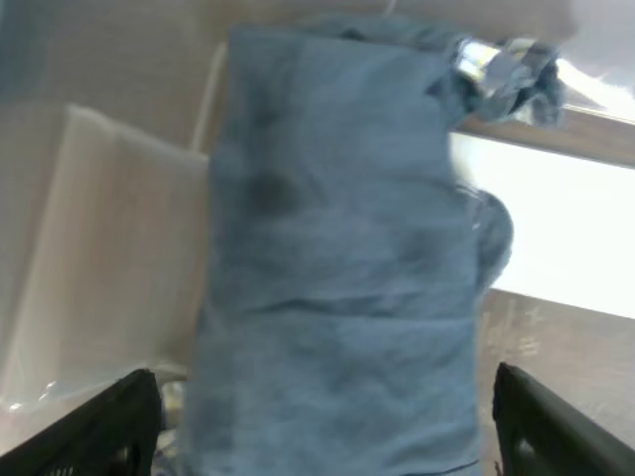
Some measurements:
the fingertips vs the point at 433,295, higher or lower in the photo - lower
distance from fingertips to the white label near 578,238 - 7.5 inches
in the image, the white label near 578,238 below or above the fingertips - above
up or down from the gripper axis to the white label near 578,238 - down
